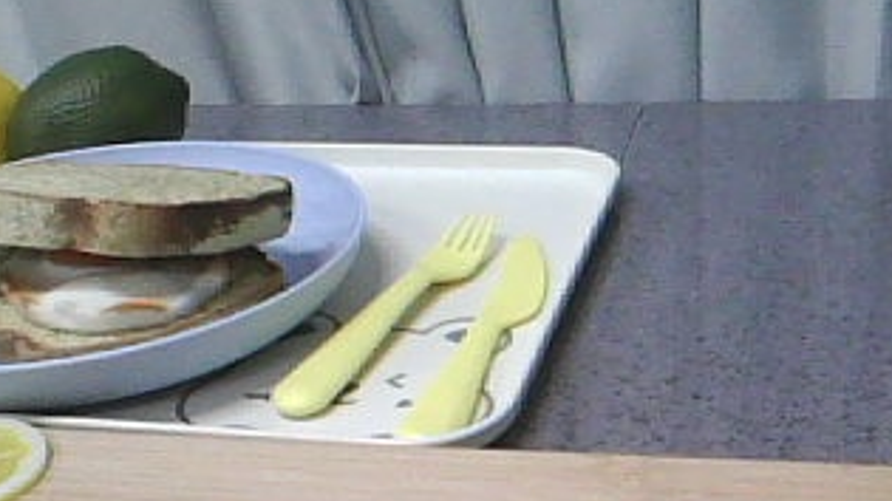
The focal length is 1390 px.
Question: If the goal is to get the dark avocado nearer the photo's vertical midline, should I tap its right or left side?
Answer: left

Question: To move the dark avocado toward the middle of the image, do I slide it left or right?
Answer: right

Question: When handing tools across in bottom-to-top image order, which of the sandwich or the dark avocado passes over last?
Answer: the dark avocado

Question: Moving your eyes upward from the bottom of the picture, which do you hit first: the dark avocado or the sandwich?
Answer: the sandwich

